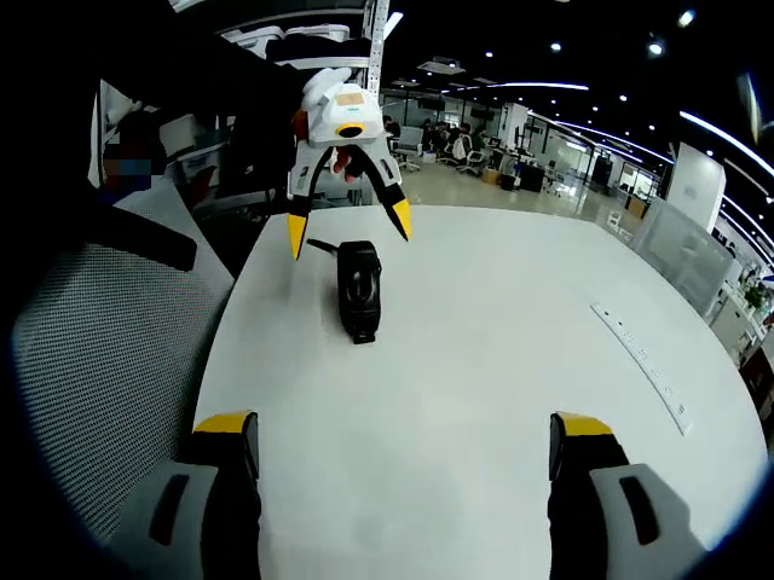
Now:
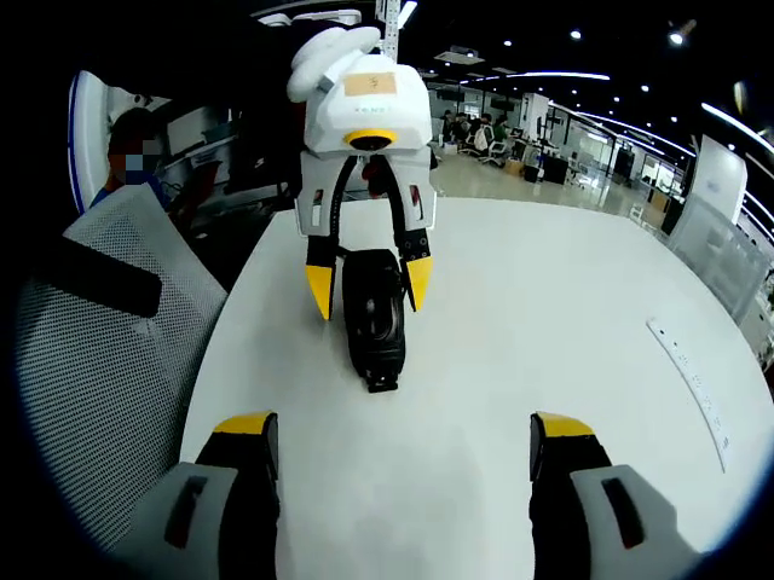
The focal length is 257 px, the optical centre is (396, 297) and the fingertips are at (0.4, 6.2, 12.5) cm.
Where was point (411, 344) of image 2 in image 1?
[385, 313]
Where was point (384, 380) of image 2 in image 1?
[365, 334]
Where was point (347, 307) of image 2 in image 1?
[340, 283]
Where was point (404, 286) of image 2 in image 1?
[380, 267]
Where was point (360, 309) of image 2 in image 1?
[349, 279]
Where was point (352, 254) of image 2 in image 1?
[345, 243]
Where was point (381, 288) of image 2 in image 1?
[364, 265]
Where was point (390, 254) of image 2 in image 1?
[370, 244]
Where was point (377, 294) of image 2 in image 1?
[362, 268]
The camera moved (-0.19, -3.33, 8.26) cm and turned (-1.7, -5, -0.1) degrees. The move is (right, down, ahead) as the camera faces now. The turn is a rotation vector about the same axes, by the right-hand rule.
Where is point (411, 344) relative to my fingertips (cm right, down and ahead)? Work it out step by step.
In image 1: (385, 313)
Lens distortion: small
With the camera's turn undone = (385, 313) rotated by (1.7, 5, 0.1) degrees = (407, 305)
Parallax in y = 305 − 344 = -39 px
Pixels from centre = 305 − 297 = 8 px
Depth = (focal length × move down − pixels from centre × move ahead) / parallax = (257 × (-3.33) − 8 × 8.26) / (-39) = (-855.81 − 66.08) / (-39) = -921.89 / (-39) = 23.6 cm
Right of the camera = (x − centre x) × depth / focal length = (411 − 396) × 23.6 / 257 = 1.4 cm
Down from the camera = (y − centre y) × depth / focal length = (344 − 297) × 23.6 / 257 = 4.3 cm
Offset = (right, down, depth) − fingertips = (1.4, 4.3, 23.6) − (0.4, 6.2, 12.5) = (1.0, -1.9, 11.1) cm
Is that point where the fingertips would close? no
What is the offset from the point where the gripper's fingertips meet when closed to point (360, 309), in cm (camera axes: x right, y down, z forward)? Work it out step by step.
In image 1: (349, 279)
Lens distortion: small
With the camera's turn undone = (349, 279) rotated by (1.7, 5, 0.1) degrees = (372, 272)
Parallax in y = 272 − 309 = -37 px
Pixels from centre = 272 − 297 = -25 px
Depth = (focal length × move down − pixels from centre × move ahead) / parallax = (257 × (-3.33) − (-25) × 8.26) / (-37) = (-855.81 − (-206.5)) / (-37) = -649.31 / (-37) = 17.5 cm
Right of the camera = (x − centre x) × depth / focal length = (360 − 396) × 17.5 / 257 = -2.5 cm
Down from the camera = (y − centre y) × depth / focal length = (309 − 297) × 17.5 / 257 = 0.8 cm
Offset = (right, down, depth) − fingertips = (-2.5, 0.8, 17.5) − (0.4, 6.2, 12.5) = (-2.9, -5.4, 5.0) cm
Is that point where the fingertips would close? no
